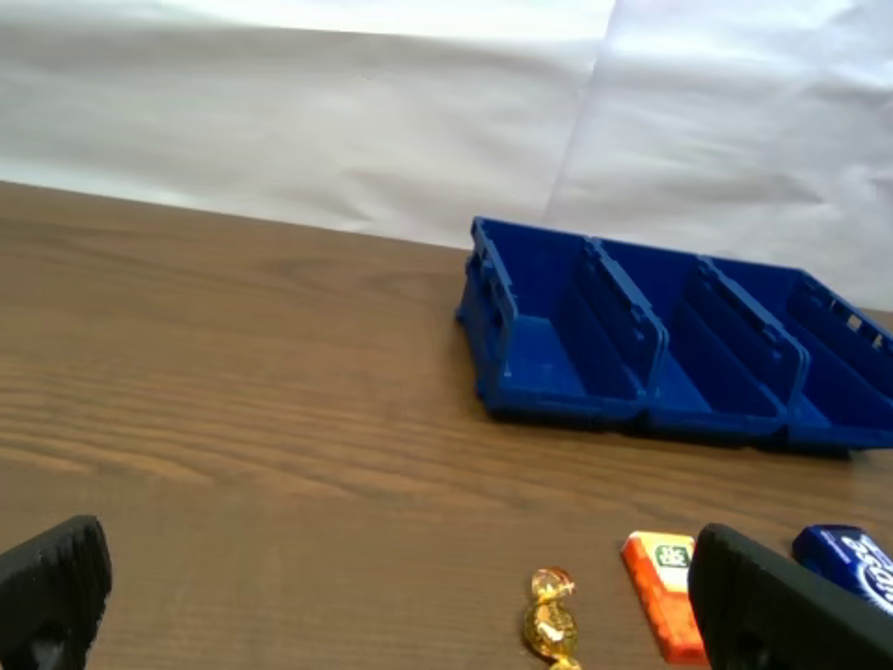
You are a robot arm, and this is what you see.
Query: On a slide of this picture viewed from its reverse side, which way from the gold candy seen at (551, 629) is the blue pack seen at (836, 549), left or right?
Result: left
Query: Reading across the image the way English is read, which one comes later, the blue pack seen at (836, 549) or the gold candy seen at (551, 629)?
Result: the blue pack
Query: If you faced the camera, which of your ears, right or left, would be nearer to the blue tray seen at (642, 337)?
Result: left
Query: If someone accidentally deleted half the image and the blue tray seen at (642, 337) vanished, which half went, left or right?
Result: right
